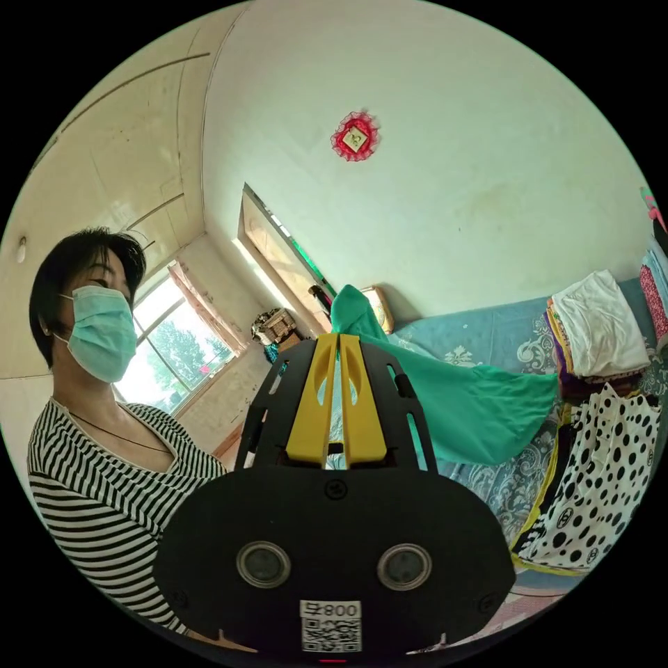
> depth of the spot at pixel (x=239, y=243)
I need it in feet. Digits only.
7.4
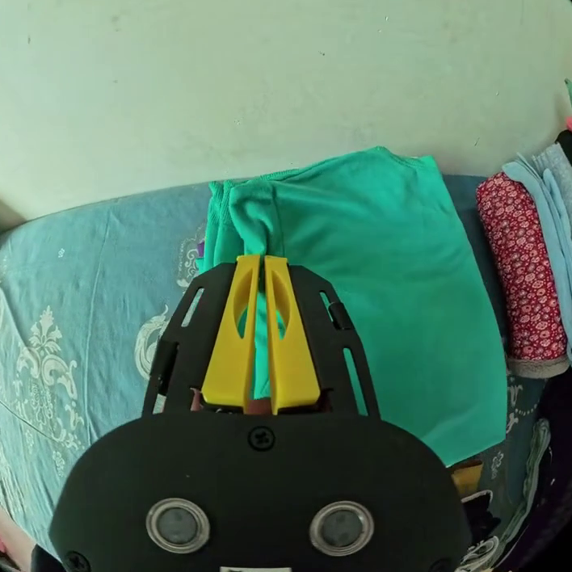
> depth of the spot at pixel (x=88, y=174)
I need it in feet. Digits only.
1.1
